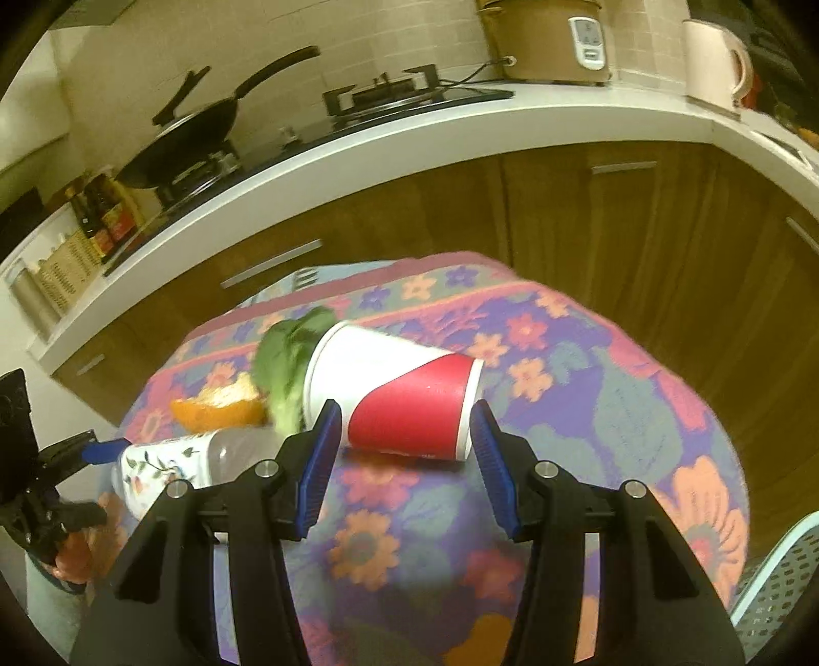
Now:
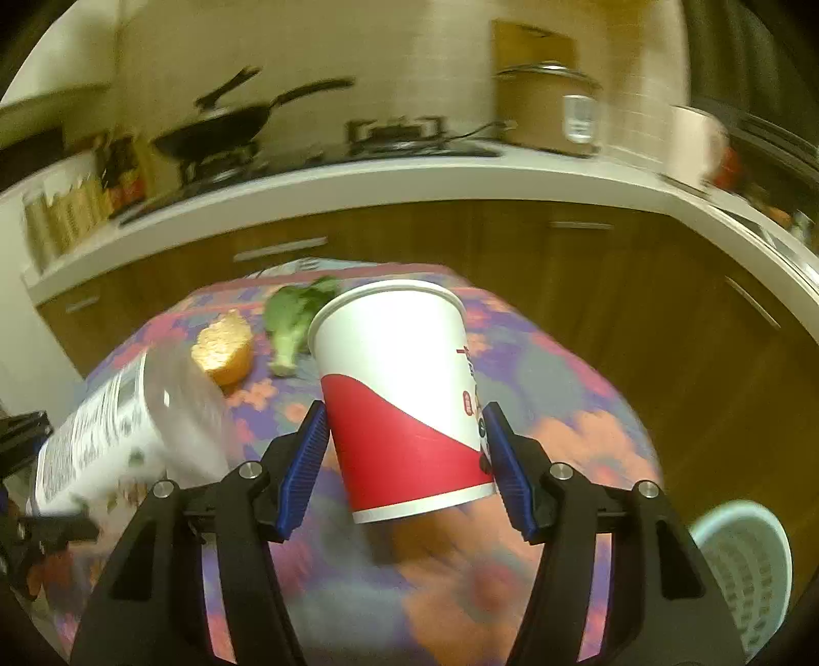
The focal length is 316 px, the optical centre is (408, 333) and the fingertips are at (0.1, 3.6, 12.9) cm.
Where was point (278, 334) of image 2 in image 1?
[274, 399]
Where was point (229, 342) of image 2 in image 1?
[227, 405]
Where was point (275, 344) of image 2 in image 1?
[271, 413]
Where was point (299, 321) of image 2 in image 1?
[295, 379]
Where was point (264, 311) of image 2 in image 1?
[259, 358]
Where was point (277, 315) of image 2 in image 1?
[270, 369]
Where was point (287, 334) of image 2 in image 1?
[283, 399]
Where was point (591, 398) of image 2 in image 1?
[688, 441]
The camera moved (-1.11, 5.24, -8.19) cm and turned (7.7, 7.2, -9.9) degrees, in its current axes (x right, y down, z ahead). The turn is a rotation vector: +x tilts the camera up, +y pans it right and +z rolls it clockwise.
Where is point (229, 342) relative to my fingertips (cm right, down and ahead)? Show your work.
Match in image 1: (227, 405)
Lens distortion: too large to triangulate
Depth by eye ≈ 24.4 cm
Right of the camera ≈ -15.6 cm
Down from the camera ≈ 0.8 cm
Offset = (right, down, depth) − fingertips = (-15.6, 0.8, 24.4) − (0.1, 3.6, 12.9) = (-15.7, -2.8, 11.5) cm
Between the fingers? no
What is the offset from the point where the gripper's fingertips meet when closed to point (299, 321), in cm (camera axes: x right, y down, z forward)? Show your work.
Match in image 1: (295, 379)
Lens distortion: small
With the camera's turn undone = (295, 379) rotated by (-7.7, -7.2, 9.9) degrees = (234, 402)
Parallax in y = 402 − 321 = 81 px
Pixels from centre = 402 − 333 = 69 px
Depth = (focal length × move down − pixels from centre × move ahead) ÷ parallax = (316 × 5.24 − 69 × (-8.19)) ÷ 81 = (1655.84 − (-565.11)) ÷ 81 = 2220.95 ÷ 81 = 27.4 cm
Right of the camera ≈ -9.8 cm
Down from the camera ≈ -1.1 cm
Offset = (right, down, depth) − fingertips = (-9.8, -1.1, 27.4) − (0.1, 3.6, 12.9) = (-9.9, -4.7, 14.5) cm
Between the fingers? no
